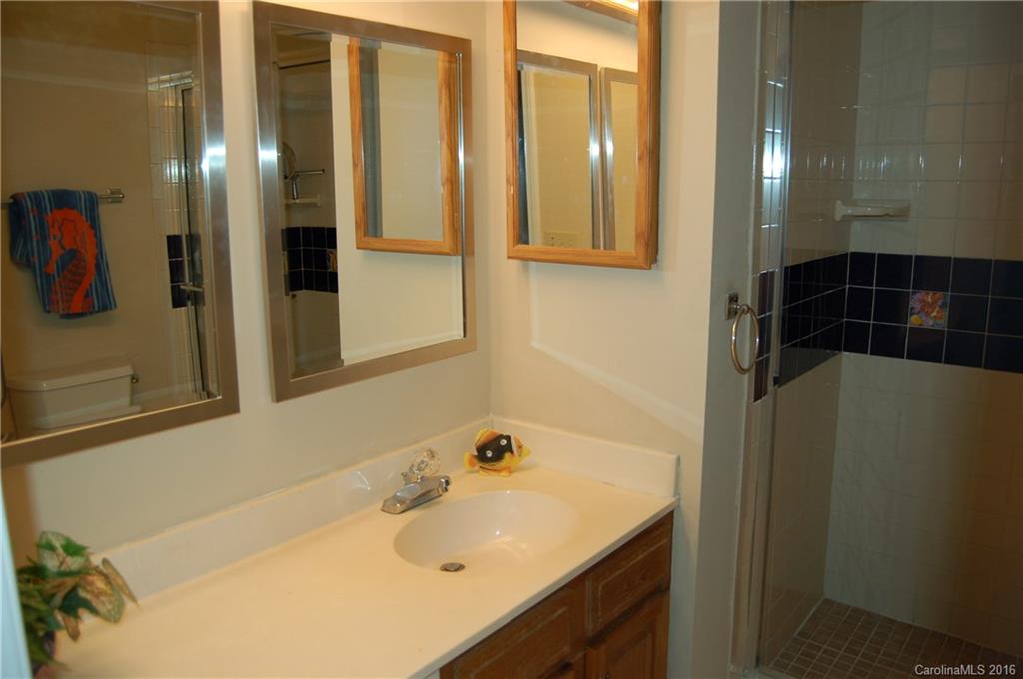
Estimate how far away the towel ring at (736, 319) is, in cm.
180.7
